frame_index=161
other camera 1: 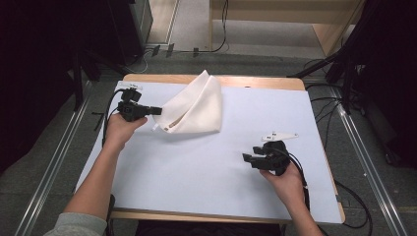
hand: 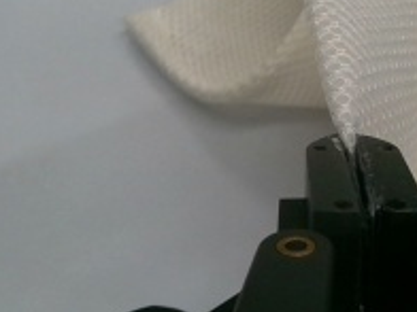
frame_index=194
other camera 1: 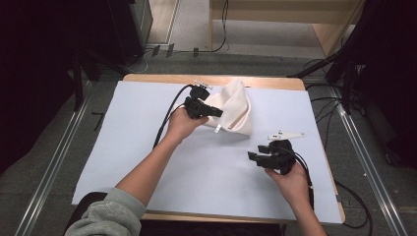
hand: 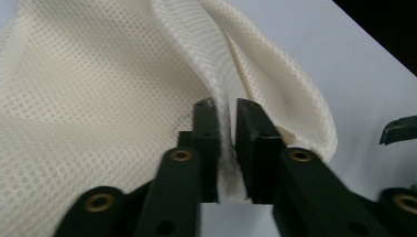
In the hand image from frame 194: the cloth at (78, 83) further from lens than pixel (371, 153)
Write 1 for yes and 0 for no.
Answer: 0
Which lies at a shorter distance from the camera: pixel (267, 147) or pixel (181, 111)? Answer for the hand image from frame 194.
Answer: pixel (267, 147)
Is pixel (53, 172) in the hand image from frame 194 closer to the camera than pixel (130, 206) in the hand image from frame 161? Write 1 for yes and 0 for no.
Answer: 1
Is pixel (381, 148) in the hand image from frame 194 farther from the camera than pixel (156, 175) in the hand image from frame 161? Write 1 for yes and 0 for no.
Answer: 1
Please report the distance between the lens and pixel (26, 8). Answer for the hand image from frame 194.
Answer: 169 millimetres
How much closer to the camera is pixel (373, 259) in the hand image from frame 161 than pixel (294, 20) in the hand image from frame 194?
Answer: 225 millimetres
